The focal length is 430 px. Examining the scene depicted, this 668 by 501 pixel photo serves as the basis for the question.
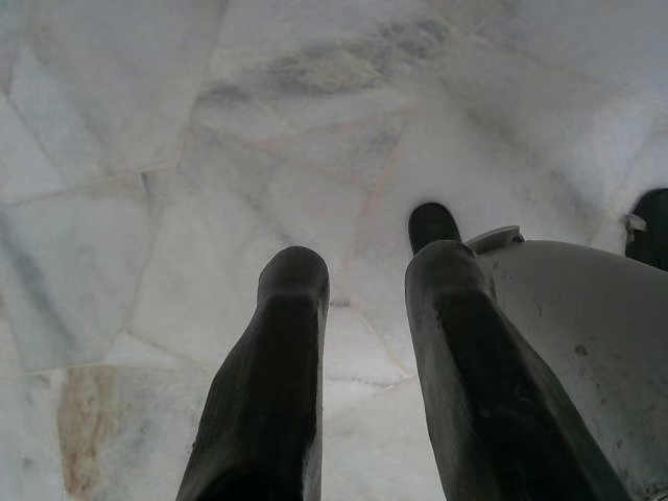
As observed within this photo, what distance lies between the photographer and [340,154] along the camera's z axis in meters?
0.597

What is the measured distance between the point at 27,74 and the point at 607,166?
0.869 metres

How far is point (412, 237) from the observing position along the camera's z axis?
59.1 cm

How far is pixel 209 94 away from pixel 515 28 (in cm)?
42.6

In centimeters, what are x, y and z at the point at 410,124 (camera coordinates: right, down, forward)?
(9.9, -16.9, 57.7)

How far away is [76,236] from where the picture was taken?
0.693 m

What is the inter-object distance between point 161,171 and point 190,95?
4.83 inches

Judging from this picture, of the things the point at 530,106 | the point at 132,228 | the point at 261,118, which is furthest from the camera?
the point at 132,228

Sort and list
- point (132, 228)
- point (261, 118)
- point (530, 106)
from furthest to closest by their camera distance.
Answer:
point (132, 228) > point (261, 118) > point (530, 106)

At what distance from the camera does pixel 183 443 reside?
70.9 centimetres

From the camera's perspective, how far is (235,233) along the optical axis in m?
0.641

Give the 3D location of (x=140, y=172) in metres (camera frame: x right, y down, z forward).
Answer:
(-0.305, -0.119, 0.655)

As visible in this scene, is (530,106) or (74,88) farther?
(74,88)

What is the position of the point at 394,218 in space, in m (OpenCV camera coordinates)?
(0.079, -0.043, 0.597)

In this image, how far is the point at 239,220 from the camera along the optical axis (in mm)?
637

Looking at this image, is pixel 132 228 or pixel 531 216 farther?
pixel 132 228

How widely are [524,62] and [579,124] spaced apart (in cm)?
10.8

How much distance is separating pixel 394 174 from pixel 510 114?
0.559 ft

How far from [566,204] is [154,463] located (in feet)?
2.518

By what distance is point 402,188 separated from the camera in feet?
1.935

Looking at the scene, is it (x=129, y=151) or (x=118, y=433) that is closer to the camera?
(x=129, y=151)

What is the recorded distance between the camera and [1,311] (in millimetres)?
744

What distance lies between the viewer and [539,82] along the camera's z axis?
1.794ft
